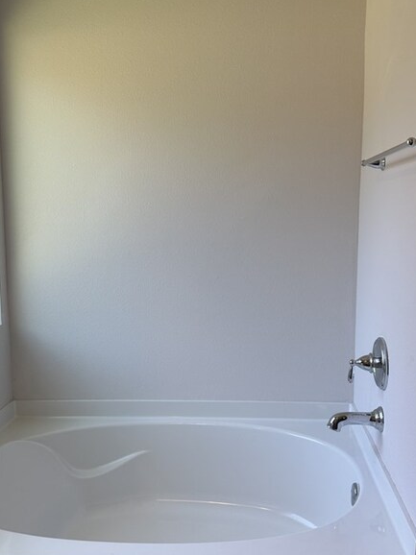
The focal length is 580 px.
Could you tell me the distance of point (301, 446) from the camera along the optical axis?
7.41ft

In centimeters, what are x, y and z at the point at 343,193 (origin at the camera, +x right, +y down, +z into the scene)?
(54, -34, 229)

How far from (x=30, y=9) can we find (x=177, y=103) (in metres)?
0.67

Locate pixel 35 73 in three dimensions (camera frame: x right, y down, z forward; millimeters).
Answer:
(-682, -807, 2308)

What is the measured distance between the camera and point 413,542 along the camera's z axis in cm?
137

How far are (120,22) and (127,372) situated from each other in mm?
1402

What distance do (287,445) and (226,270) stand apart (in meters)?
0.74

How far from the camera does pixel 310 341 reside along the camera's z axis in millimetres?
2365

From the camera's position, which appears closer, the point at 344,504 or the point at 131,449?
the point at 344,504

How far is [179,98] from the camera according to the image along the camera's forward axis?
2.28 metres

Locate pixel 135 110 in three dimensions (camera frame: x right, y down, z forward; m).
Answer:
(-0.28, -0.66, 2.30)

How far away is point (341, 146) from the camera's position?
2268 millimetres

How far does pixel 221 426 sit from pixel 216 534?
41cm

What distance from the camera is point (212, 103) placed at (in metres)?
2.27

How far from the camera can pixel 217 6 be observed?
223 cm

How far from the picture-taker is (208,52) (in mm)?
2251

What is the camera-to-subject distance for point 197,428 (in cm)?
237

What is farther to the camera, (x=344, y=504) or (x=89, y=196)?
(x=89, y=196)

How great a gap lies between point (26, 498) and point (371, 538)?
1.23 metres

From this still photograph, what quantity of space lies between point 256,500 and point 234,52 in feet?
5.87
